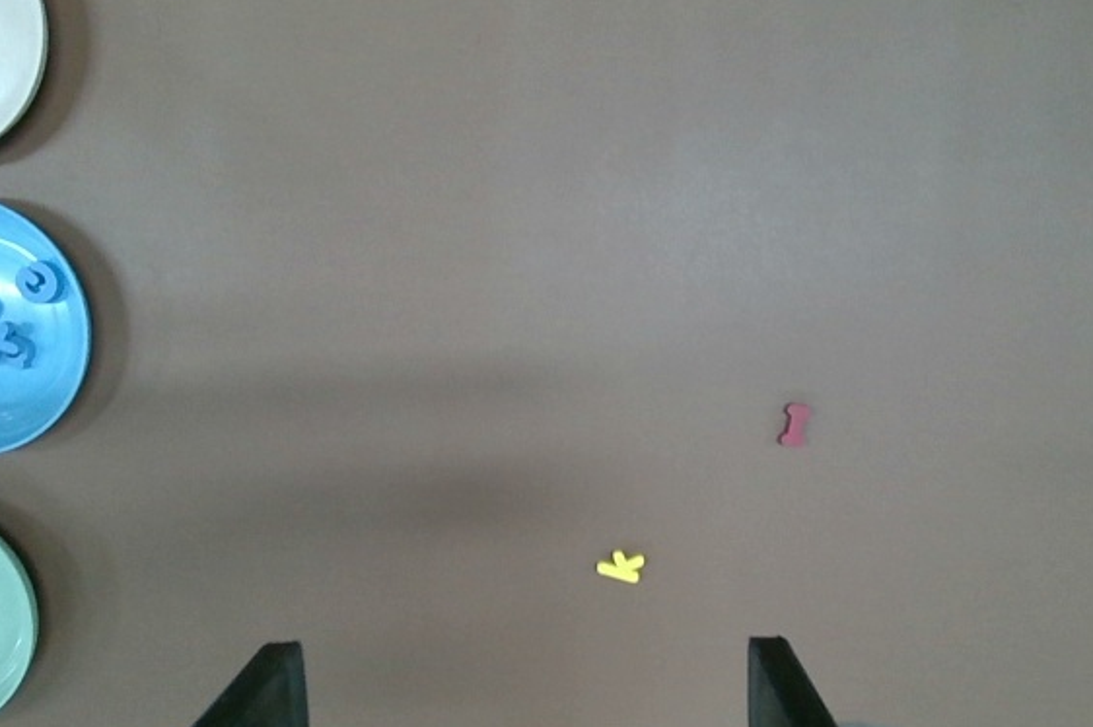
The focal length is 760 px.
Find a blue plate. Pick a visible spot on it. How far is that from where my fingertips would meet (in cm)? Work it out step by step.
Where the fingertips would meet: pixel (528, 650), depth ≈ 16.4 cm
Blue plate: pixel (18, 300), depth ≈ 57.5 cm
Forward = object depth - fingertip depth = 57.5 - 16.4 = 41.1 cm
Right of the fingertips ≈ -42.1 cm
Down from the fingertips ≈ -11.8 cm
Straight-line distance = √(forward² + right² + down²) = √(41.1² + (-42.1)² + (-11.8)²) = 60.0 cm
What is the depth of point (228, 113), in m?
0.56
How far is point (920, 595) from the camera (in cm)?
59.1
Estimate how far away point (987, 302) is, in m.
0.56
